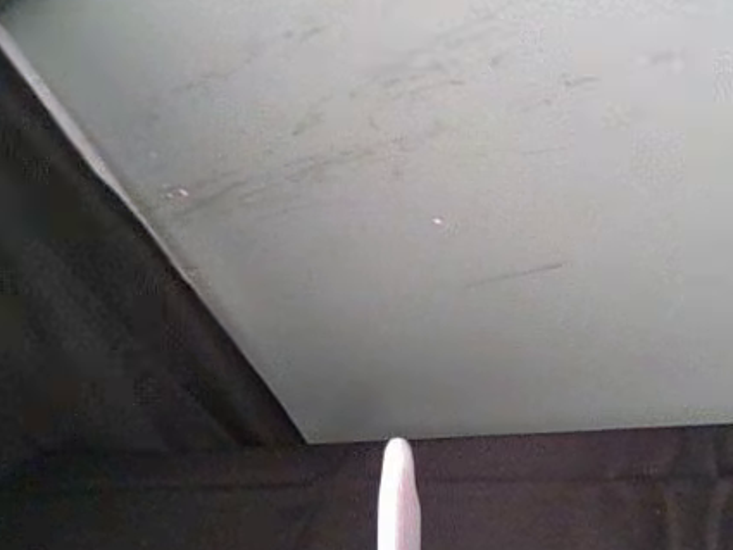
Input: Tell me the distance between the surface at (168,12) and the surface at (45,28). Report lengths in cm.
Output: Estimated: 19.1 cm.
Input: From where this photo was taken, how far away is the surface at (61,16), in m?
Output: Roughly 0.809 m.
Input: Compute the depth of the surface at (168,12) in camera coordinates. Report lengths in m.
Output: The surface at (168,12) sits about 0.750 m away.
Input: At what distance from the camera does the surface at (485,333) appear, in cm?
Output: The depth is 84.1 cm.
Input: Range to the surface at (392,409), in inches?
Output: Depth: 39.4 in.
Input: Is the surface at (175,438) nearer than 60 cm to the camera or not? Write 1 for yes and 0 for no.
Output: 0
